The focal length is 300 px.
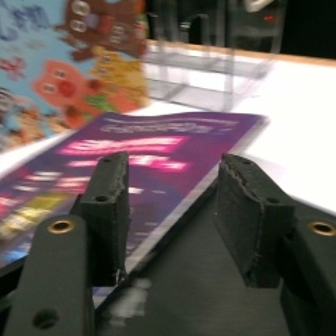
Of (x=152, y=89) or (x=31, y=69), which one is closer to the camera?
(x=31, y=69)

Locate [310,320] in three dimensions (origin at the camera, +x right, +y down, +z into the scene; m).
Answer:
(0.031, 0.033, 0.067)

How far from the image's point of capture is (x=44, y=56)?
28.9 cm

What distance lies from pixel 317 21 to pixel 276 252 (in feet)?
5.870

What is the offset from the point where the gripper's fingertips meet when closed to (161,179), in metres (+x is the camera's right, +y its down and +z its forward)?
(-0.006, -0.001, 0.074)

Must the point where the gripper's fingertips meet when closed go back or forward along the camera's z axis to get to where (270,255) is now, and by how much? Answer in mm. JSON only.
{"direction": "back", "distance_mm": 33}

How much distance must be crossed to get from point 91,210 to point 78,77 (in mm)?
272

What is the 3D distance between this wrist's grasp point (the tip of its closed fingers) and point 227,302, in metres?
0.059

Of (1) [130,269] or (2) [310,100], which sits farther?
(2) [310,100]

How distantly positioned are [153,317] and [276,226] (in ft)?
0.266

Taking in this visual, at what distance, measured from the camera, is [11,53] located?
0.906 feet

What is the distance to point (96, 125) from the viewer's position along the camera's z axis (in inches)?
12.12

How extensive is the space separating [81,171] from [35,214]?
2.19 inches

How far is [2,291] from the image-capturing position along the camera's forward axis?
67 mm

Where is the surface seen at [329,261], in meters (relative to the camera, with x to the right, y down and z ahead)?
(0.032, 0.019, 0.062)

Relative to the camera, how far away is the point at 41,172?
25.6 cm

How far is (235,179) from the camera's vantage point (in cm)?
9.1

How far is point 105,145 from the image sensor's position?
0.264m

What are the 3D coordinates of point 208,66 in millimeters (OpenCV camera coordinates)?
(56, -144, 434)

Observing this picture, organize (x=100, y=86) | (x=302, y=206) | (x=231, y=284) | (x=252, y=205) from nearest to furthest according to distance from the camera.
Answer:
1. (x=252, y=205)
2. (x=231, y=284)
3. (x=302, y=206)
4. (x=100, y=86)

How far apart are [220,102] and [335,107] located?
11.7 centimetres

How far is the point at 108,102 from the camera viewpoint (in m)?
0.342

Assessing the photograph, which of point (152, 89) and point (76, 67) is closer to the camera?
point (76, 67)

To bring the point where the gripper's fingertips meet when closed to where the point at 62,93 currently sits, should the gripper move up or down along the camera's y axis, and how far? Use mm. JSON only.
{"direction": "up", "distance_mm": 88}

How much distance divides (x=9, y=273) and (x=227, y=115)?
20.1cm

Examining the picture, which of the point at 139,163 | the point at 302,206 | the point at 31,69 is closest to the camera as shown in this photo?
the point at 302,206

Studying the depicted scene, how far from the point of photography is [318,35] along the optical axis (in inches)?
61.58
